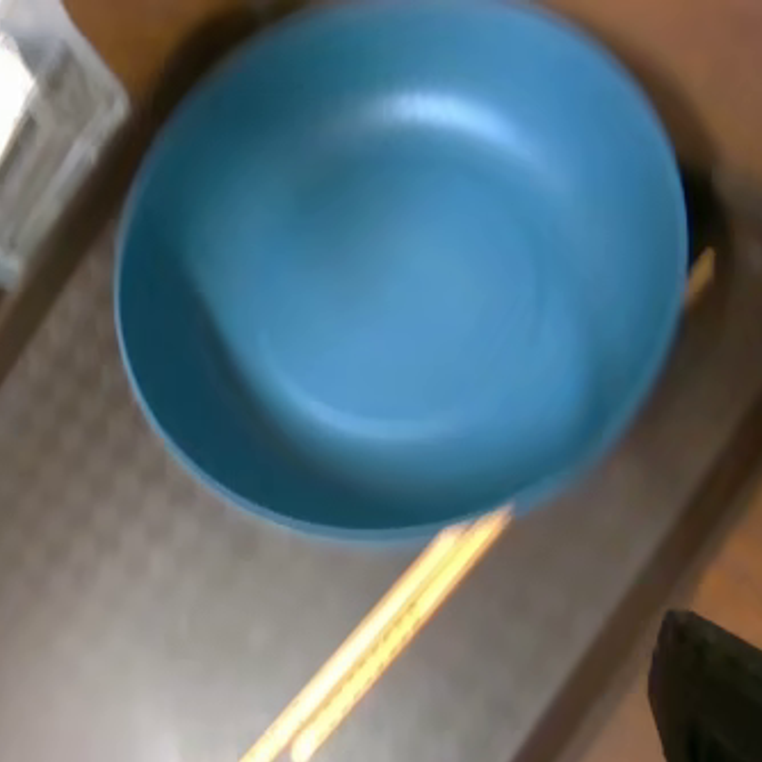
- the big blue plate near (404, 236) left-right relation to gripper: right
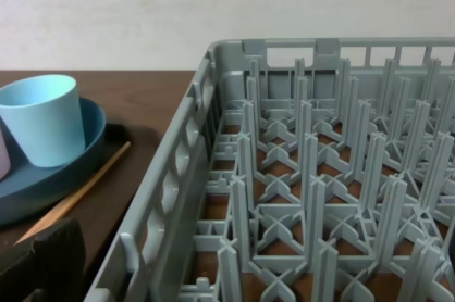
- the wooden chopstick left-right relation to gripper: left
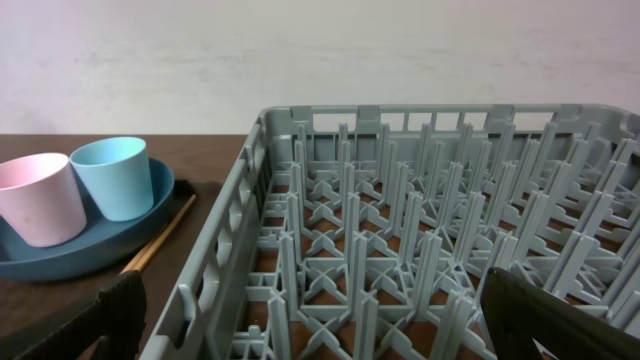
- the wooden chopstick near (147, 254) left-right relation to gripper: left
